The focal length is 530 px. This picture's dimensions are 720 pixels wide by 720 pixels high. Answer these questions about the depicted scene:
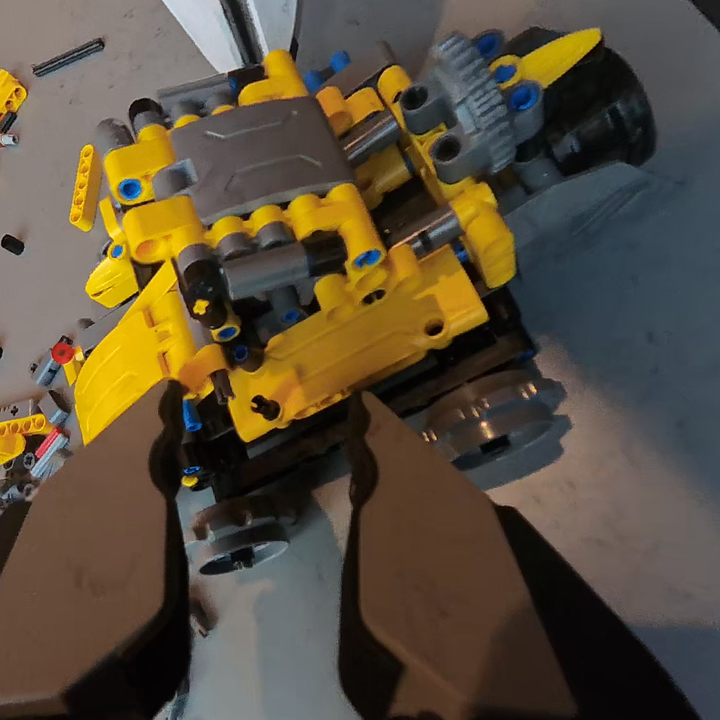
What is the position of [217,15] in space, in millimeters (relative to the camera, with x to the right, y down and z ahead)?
(-41, -91, 156)

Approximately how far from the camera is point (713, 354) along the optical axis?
160 mm

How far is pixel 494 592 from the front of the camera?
0.08 meters

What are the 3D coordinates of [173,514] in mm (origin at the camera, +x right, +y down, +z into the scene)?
(-32, 27, 84)

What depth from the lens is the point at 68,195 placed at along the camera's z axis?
257 mm

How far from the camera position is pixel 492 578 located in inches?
3.12

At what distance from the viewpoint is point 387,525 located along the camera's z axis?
0.09 m

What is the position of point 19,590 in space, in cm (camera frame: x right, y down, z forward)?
(-4.9, 3.3, 6.4)

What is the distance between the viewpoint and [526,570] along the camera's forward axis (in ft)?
0.27

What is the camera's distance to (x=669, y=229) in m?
0.17

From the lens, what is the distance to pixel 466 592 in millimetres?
76

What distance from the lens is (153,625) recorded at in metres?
0.06
